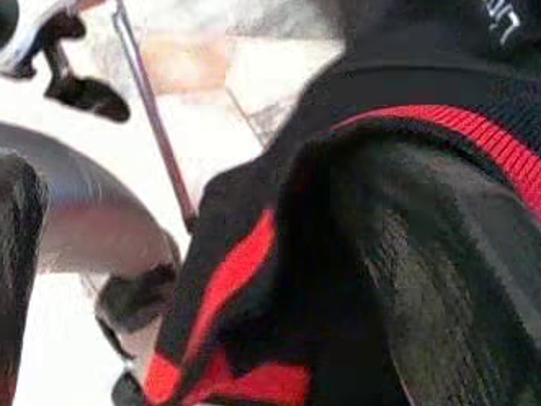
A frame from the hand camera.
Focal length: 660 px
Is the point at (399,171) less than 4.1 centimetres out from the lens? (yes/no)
No
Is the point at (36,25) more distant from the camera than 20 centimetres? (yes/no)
Yes
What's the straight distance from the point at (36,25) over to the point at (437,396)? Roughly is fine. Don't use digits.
Forty-one centimetres
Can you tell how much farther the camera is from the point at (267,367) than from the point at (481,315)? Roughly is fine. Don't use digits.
Six centimetres
